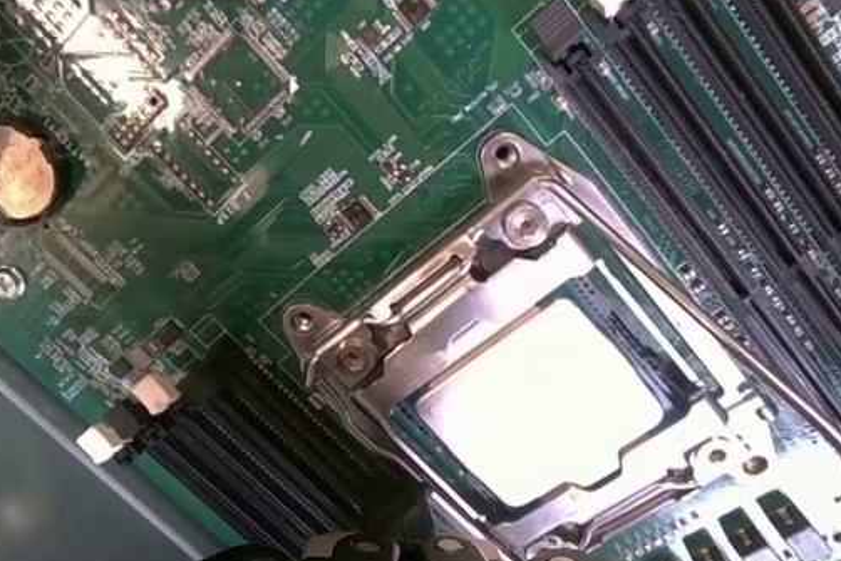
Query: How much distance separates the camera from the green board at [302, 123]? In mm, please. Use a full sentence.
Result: Looking through the camera, the green board at [302, 123] is about 132 mm away.
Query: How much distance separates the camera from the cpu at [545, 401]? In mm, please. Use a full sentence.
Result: Looking through the camera, the cpu at [545, 401] is about 142 mm away.
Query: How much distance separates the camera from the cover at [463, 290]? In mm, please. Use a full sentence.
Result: Looking through the camera, the cover at [463, 290] is about 135 mm away.
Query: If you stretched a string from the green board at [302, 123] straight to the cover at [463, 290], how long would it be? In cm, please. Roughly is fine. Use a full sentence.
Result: A straight line from the green board at [302, 123] to the cover at [463, 290] would be 5 cm long.
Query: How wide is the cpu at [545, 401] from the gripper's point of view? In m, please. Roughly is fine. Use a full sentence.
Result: The cpu at [545, 401] has a width of 0.04 m.
